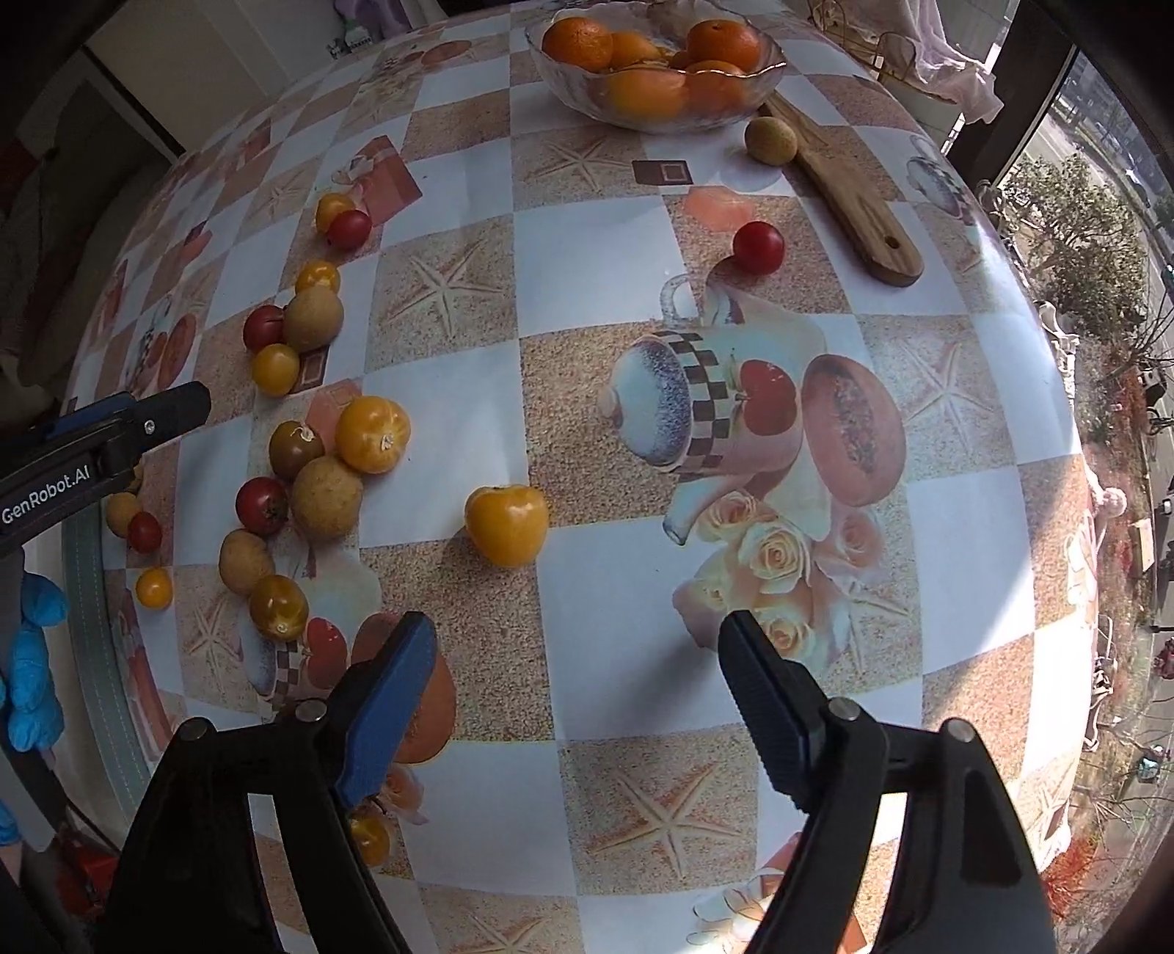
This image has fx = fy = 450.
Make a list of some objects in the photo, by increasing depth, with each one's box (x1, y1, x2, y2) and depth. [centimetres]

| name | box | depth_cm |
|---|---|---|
| yellow tomato | [464, 485, 550, 567] | 11.8 |
| small brown potato | [290, 456, 363, 542] | 12.5 |
| yellow tomato | [335, 395, 411, 474] | 12.9 |
| small brown potato | [219, 529, 275, 597] | 12.9 |
| red cherry tomato | [733, 221, 785, 275] | 12.9 |
| wooden cutting board | [760, 92, 924, 287] | 13.2 |
| red cherry tomato | [236, 476, 288, 536] | 13.4 |
| red cherry tomato | [243, 305, 284, 354] | 14.8 |
| yellow tomato | [295, 260, 340, 294] | 15.0 |
| yellow tomato | [315, 193, 355, 235] | 15.6 |
| red cherry tomato | [327, 209, 372, 251] | 15.7 |

